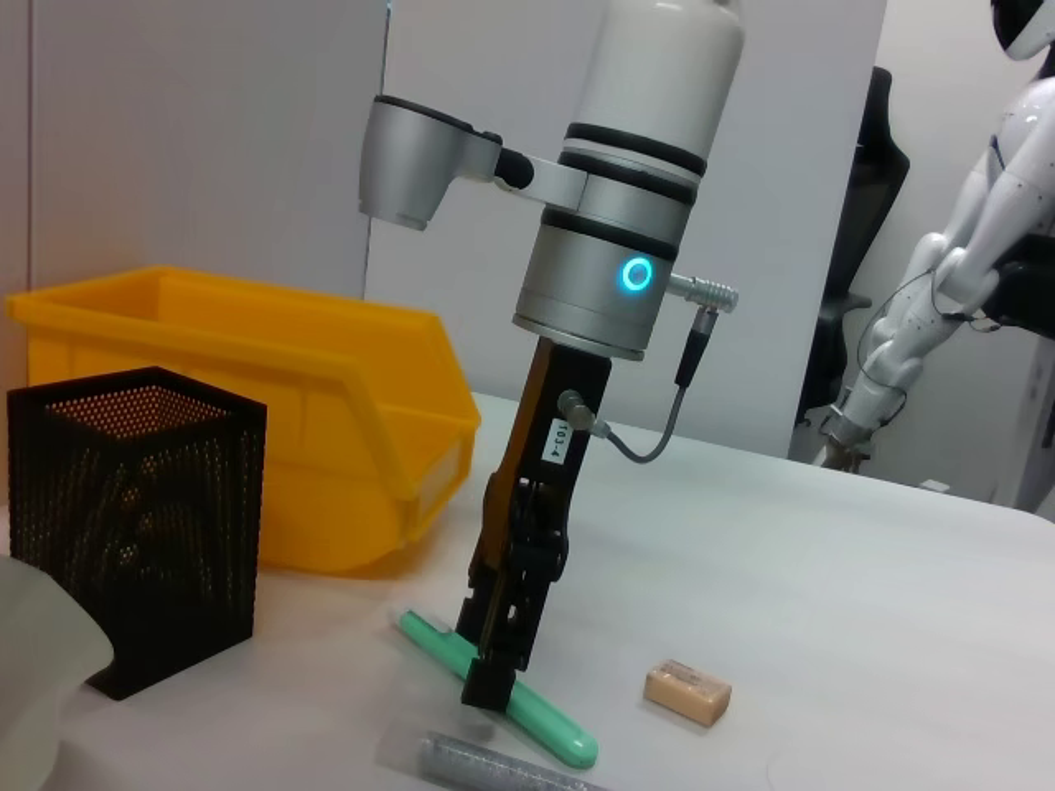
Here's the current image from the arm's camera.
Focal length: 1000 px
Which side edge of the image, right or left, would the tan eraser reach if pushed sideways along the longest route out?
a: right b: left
b

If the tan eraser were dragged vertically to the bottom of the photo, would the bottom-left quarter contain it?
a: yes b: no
b

